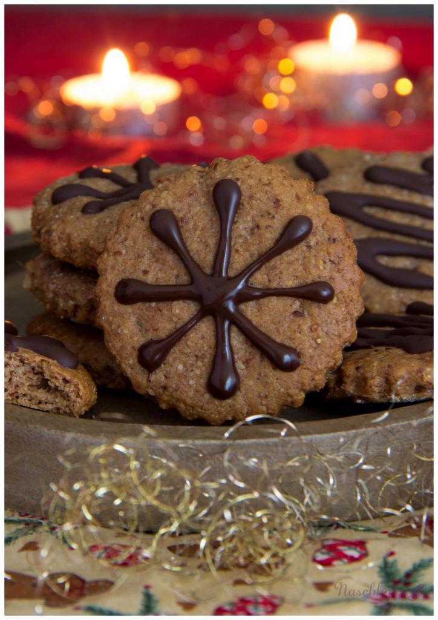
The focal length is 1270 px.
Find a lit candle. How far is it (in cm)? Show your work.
Location: (124, 97)
Edge pixels: (62, 86), (176, 108)
Span in the image = sqrt((176 - 62)^2 + (108 - 86)^2) = 116 px
Actual span: about 4.2 cm
Depth = focal length * actual span / span in the image = 1270 * 4.2 / 116 = 46.0 cm
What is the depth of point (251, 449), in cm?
23.2
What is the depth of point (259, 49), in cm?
54.9
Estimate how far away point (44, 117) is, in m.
0.463
